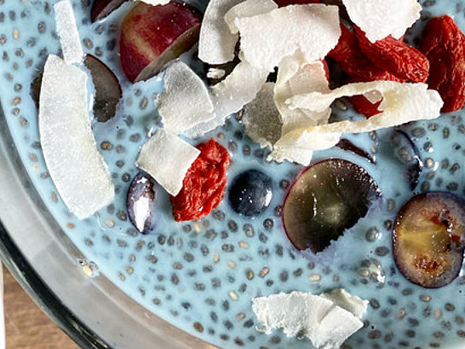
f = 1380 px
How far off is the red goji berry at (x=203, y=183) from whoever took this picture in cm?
29.2

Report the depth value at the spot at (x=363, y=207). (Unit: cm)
29.8

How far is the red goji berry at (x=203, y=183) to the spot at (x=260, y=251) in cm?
2.1

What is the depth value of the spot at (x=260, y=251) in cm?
30.0

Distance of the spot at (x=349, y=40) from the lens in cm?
29.0

